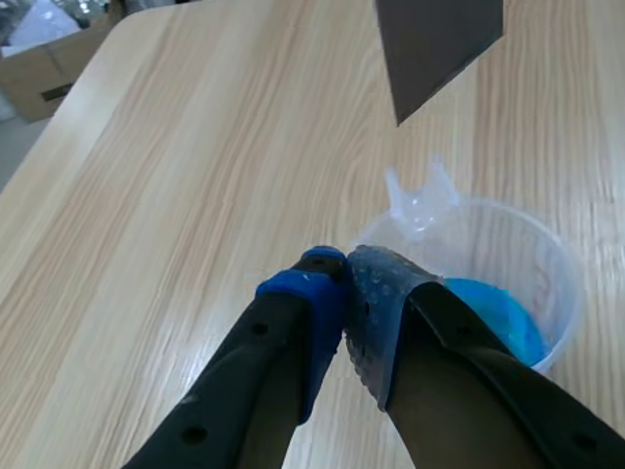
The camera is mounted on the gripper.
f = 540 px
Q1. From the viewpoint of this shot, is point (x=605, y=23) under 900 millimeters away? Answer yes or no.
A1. yes

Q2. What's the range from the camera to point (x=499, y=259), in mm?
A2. 239 millimeters

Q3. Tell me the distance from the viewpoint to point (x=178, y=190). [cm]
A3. 42 centimeters

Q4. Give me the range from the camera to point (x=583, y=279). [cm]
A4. 29 centimeters

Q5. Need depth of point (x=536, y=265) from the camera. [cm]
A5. 22 centimeters

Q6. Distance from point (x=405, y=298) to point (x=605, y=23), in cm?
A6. 43 centimeters

